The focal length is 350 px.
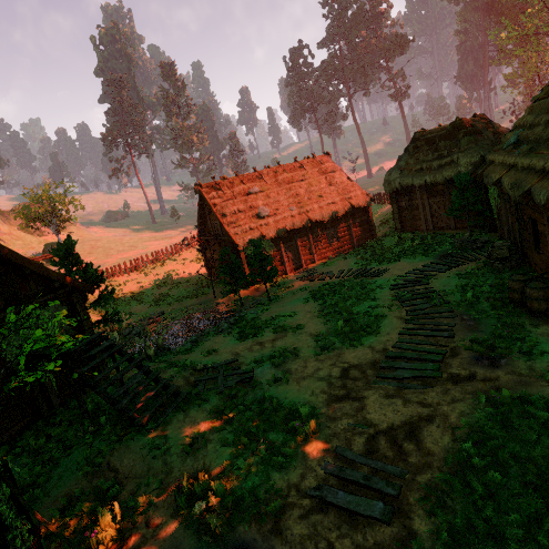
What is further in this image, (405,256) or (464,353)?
(405,256)

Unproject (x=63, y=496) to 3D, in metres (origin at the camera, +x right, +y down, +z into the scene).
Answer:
(-4.75, 4.95, 8.00)

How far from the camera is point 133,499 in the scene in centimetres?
760

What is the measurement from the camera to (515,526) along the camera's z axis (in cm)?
550

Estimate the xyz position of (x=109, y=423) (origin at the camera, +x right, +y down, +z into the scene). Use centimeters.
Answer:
(-466, 414, 995)

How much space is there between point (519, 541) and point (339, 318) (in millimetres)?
8775

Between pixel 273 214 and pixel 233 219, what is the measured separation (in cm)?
301

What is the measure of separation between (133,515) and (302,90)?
257 feet

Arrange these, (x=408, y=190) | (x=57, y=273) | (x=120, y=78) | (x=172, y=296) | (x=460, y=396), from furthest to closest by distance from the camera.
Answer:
(x=120, y=78), (x=172, y=296), (x=408, y=190), (x=57, y=273), (x=460, y=396)

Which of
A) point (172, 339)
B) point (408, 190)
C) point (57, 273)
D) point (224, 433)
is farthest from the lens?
point (408, 190)

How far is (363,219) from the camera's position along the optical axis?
29.1 meters

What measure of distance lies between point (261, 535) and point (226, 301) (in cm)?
1789

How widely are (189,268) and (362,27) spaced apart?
6063 cm

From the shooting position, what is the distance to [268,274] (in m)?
19.0

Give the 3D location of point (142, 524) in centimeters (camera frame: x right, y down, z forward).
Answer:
(-257, 477, 702)

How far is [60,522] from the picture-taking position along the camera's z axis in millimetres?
7257

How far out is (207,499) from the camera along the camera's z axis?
22.2 ft

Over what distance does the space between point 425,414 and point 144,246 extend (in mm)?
49241

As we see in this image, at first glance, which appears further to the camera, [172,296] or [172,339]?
[172,296]

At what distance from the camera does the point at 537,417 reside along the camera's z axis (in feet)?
23.5

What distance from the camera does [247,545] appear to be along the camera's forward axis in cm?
612

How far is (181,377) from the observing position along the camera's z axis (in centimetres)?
1214

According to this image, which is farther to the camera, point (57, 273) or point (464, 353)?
point (57, 273)
